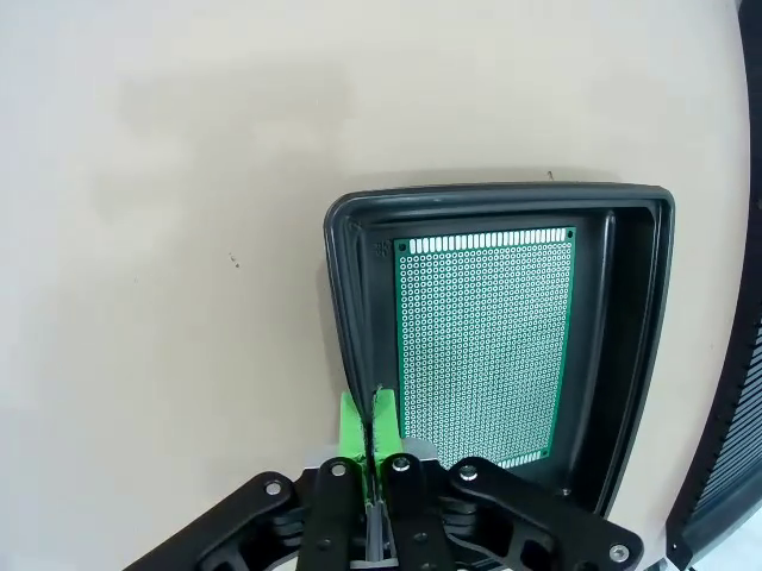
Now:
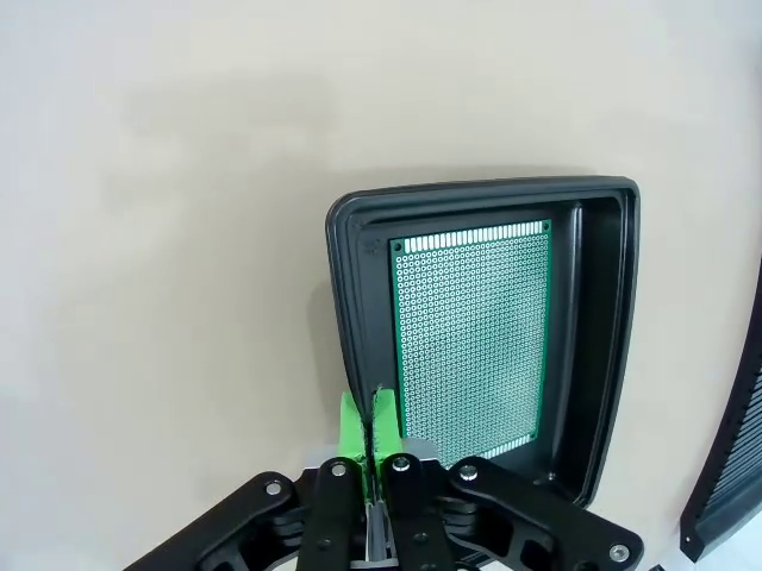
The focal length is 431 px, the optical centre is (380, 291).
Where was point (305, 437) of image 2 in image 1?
[175, 466]
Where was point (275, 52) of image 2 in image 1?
[84, 60]
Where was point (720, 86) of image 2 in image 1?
[678, 23]
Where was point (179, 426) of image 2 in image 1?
[58, 453]
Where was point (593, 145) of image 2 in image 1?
[491, 103]
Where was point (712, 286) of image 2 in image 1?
[683, 268]
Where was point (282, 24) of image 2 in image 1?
[91, 27]
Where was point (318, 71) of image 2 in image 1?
[126, 70]
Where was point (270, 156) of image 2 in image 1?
[85, 172]
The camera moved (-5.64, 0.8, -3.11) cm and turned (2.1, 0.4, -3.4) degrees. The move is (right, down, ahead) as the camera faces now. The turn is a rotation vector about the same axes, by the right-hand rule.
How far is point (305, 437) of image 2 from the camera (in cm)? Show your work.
Match in image 1: (175, 466)
Lens distortion: too large to triangulate
Depth by eye ≈ 18.1 cm
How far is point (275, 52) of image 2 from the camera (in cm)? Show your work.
Match in image 1: (84, 60)
Lens distortion: too large to triangulate
Depth by eye ≈ 13.7 cm
